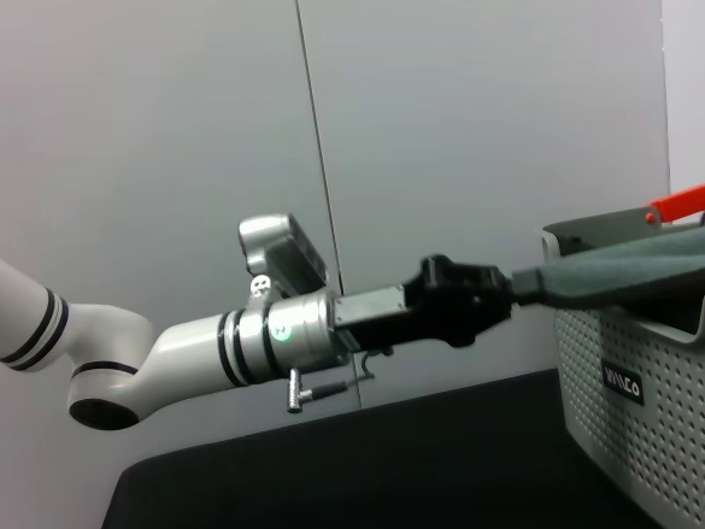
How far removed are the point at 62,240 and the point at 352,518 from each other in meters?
0.391

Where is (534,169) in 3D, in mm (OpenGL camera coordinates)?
(200, 105, -801)

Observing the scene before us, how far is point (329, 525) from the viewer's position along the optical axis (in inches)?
22.63

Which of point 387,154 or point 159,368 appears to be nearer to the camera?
point 159,368

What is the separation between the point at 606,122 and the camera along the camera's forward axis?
806mm

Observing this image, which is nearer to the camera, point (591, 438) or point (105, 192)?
point (591, 438)

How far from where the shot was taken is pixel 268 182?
0.752m

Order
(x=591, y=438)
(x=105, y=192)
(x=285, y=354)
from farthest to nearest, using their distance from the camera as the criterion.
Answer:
(x=105, y=192) → (x=591, y=438) → (x=285, y=354)

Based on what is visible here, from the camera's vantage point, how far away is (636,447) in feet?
1.676

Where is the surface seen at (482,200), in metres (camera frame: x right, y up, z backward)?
(0.143, 0.070, -0.796)

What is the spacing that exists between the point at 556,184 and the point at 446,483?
36.6 centimetres

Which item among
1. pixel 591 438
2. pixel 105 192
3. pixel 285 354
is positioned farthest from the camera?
pixel 105 192

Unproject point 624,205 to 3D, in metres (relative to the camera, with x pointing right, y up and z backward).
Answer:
(0.310, 0.067, -0.830)

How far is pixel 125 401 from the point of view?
51.5 cm

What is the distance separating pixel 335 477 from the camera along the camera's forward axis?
65.0 cm

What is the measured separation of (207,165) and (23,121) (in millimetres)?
172

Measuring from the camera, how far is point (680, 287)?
1.426 feet

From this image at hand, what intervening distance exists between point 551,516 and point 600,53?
49.7 centimetres

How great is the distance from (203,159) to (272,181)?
0.072m

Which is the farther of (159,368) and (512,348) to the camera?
(512,348)

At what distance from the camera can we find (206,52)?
720 millimetres

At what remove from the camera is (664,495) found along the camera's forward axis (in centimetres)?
48.7

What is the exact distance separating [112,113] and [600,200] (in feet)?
1.732
